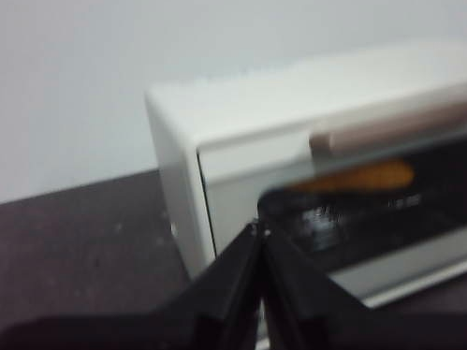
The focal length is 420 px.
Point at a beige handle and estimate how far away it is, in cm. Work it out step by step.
Pixel: (335, 142)
Endpoints: (401, 115), (406, 138)
Size in the image = sqrt((406 - 401)^2 + (138 - 115)^2) = 24 px
True size ≈ 1.5 cm
Depth = focal length * true size / size in the image = 420 * 1.5 / 24 = 26.2 cm
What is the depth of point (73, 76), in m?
0.689
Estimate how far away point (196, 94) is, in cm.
37.6
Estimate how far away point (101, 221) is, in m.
0.610
